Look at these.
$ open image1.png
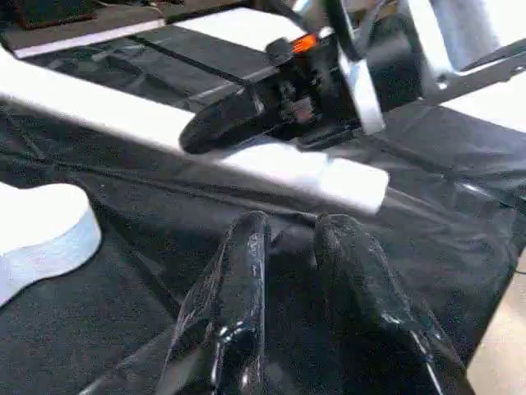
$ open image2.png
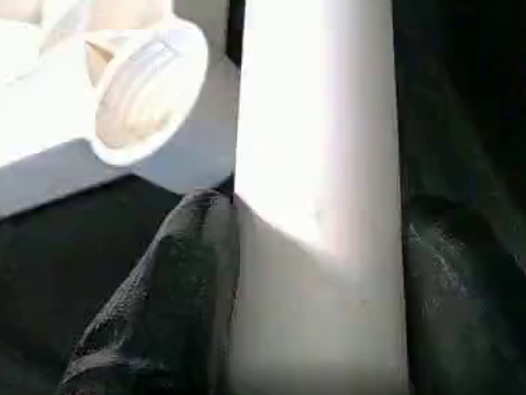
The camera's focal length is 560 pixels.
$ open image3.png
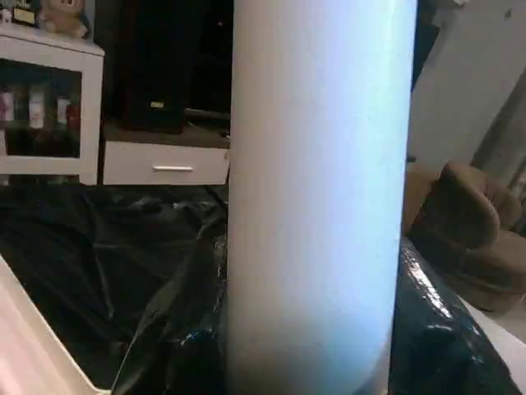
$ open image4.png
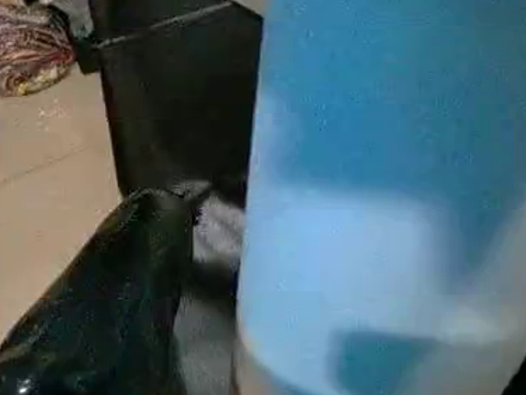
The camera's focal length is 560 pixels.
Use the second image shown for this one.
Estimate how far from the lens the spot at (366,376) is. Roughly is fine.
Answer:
Around 8 cm
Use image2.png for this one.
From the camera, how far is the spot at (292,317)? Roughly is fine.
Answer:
Around 9 cm
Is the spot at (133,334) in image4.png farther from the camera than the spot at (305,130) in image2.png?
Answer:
Nope
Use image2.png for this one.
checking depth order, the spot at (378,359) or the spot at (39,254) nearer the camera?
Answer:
The spot at (378,359)
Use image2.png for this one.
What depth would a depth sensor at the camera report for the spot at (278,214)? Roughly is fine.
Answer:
Around 9 cm
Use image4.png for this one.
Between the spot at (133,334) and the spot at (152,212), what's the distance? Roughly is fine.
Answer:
Around 2 cm
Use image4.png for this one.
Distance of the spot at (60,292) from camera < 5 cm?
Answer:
Nope
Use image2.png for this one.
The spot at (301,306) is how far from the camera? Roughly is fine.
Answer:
Around 9 cm
